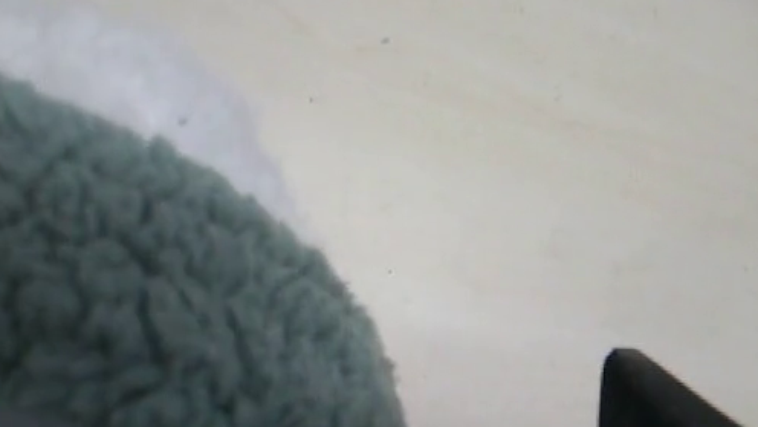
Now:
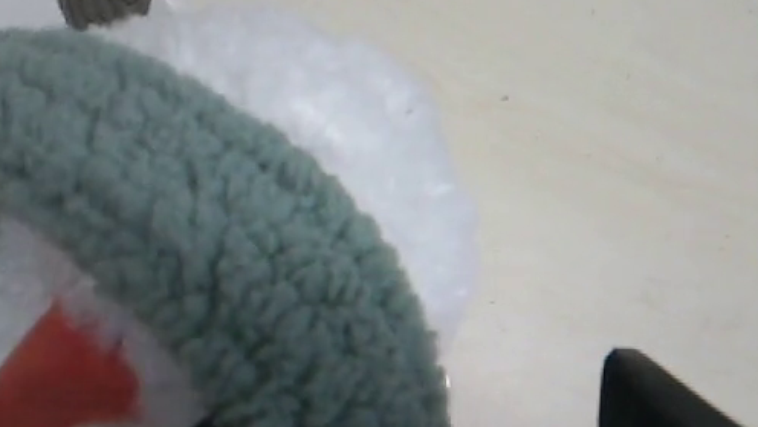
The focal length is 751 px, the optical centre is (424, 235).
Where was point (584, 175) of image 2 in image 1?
[478, 121]
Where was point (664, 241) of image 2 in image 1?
[565, 187]
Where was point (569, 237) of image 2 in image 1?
[466, 192]
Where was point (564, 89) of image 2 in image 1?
[450, 25]
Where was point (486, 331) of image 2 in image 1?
[383, 305]
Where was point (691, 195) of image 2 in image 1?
[590, 135]
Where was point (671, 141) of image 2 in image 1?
[567, 78]
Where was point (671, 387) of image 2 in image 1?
on the gripper
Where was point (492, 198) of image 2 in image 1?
[379, 154]
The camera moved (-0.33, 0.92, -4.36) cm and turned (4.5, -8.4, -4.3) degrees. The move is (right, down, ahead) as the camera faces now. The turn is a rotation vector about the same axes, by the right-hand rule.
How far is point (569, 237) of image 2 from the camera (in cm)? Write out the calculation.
In image 1: (466, 192)
Lens distortion: small
With the camera's turn undone = (466, 192) rotated by (-4.5, 8.4, 4.3) degrees = (579, 258)
Parallax in y = 258 - 237 = 21 px
Pixels from centre = 258 - 235 = 23 px
Depth = (focal length · move down - pixels from centre · move ahead) / parallax = (751 · 0.92 - 23 · (-4.36)) / 21 = (690.92 - (-100.28)) / 21 = 791.2 / 21 = 37.7 cm
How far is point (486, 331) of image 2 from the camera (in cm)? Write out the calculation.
In image 1: (383, 305)
Lens distortion: small
With the camera's turn undone = (383, 305) rotated by (-4.5, 8.4, 4.3) degrees = (486, 366)
Parallax in y = 366 - 331 = 35 px
Pixels from centre = 366 - 235 = 131 px
Depth = (focal length · move down - pixels from centre · move ahead) / parallax = (751 · 0.92 - 131 · (-4.36)) / 35 = (690.92 - (-571.16)) / 35 = 1262.08 / 35 = 36.1 cm
